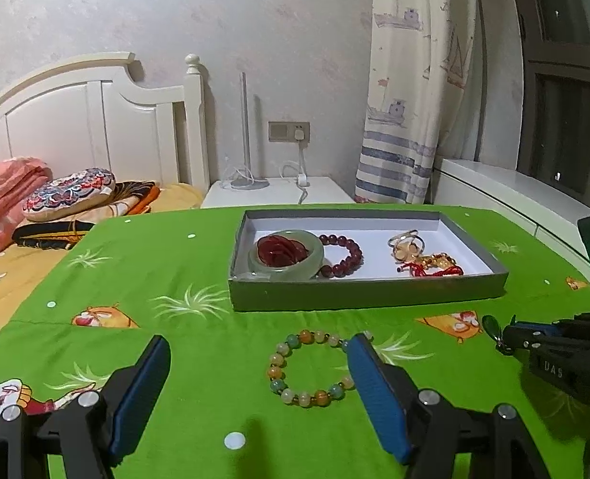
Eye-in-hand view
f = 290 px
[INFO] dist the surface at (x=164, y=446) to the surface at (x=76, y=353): 12.0 cm
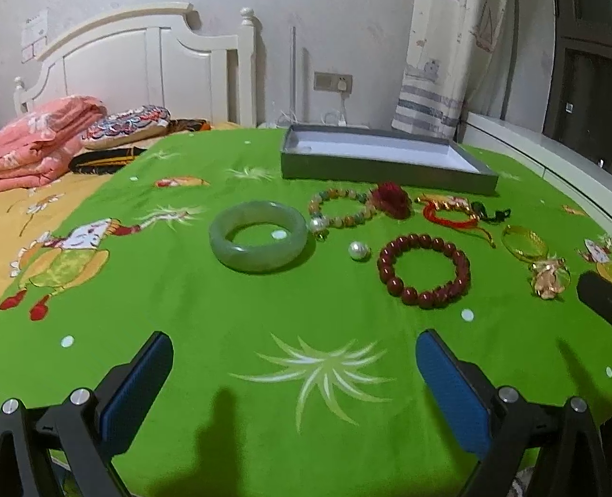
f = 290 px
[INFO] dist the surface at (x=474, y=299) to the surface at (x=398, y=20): 138.0 cm
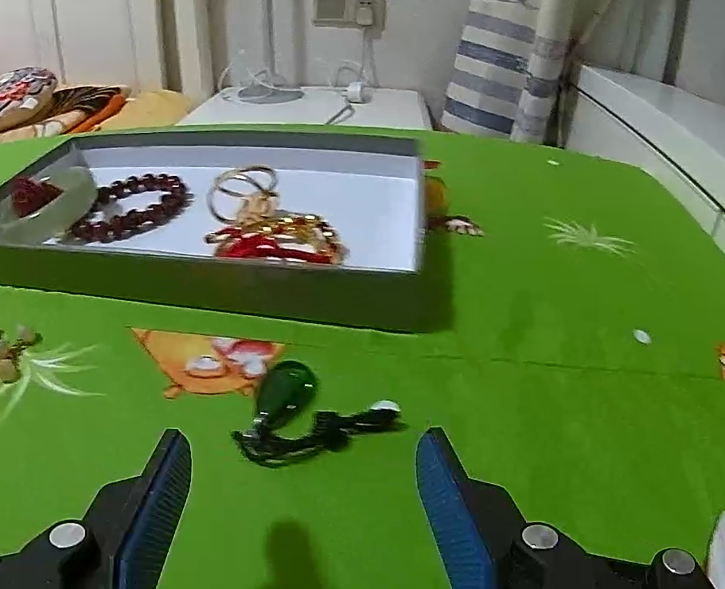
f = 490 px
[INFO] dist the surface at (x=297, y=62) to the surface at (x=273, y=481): 118.1 cm
